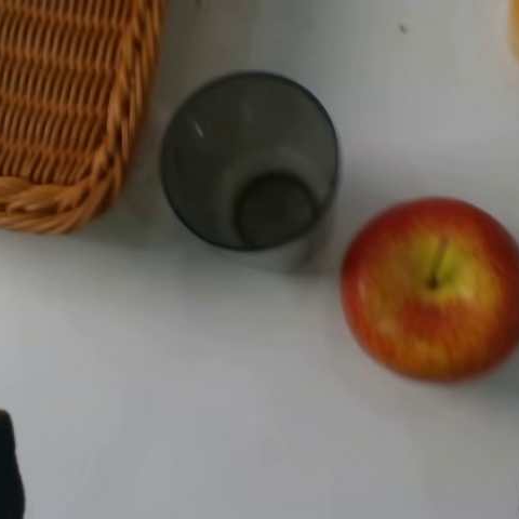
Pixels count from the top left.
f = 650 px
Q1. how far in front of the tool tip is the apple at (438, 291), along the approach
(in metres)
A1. 0.139 metres in the pointing direction.

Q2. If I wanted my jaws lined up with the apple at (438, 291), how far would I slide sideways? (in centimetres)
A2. Should be 7.3 centimetres to the right.

